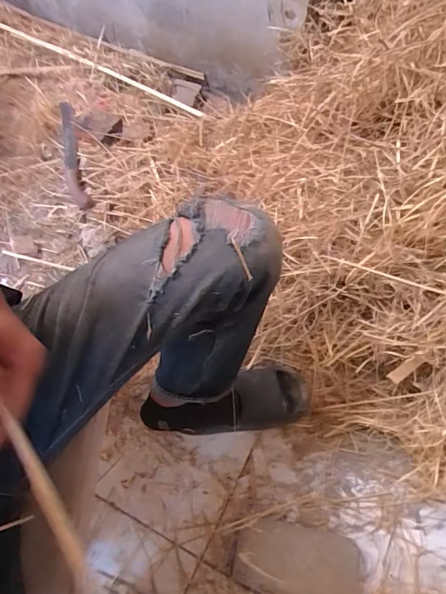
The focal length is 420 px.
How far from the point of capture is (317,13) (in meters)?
0.948

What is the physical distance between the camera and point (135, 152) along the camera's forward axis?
112.8 cm

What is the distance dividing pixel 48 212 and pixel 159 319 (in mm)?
748

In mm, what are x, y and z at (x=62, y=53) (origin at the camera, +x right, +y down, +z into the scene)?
(-486, -738, 1283)

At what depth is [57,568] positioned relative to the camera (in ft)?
1.782

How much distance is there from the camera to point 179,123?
1186mm

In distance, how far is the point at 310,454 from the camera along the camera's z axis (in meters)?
0.845

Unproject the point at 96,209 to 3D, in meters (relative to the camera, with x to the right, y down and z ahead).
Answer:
(-0.316, -0.220, 1.064)

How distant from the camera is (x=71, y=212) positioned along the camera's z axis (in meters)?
1.067

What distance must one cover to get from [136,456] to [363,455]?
0.448 meters

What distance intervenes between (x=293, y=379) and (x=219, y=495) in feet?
0.863

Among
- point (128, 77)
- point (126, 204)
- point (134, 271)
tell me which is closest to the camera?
point (134, 271)

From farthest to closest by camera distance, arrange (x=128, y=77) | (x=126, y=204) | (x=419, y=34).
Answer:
(x=128, y=77), (x=126, y=204), (x=419, y=34)

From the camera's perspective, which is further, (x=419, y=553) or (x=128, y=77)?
(x=128, y=77)

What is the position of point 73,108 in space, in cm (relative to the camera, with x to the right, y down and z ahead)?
(-44.1, -55.9, 125.5)

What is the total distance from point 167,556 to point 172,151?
0.896 meters

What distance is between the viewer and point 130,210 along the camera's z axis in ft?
3.464

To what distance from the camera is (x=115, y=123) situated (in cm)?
115.0

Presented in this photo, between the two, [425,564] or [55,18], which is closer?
[425,564]

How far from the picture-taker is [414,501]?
807 millimetres

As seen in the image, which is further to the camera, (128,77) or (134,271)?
(128,77)

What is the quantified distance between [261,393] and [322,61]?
719mm

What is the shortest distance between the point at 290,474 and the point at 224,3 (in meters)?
1.131
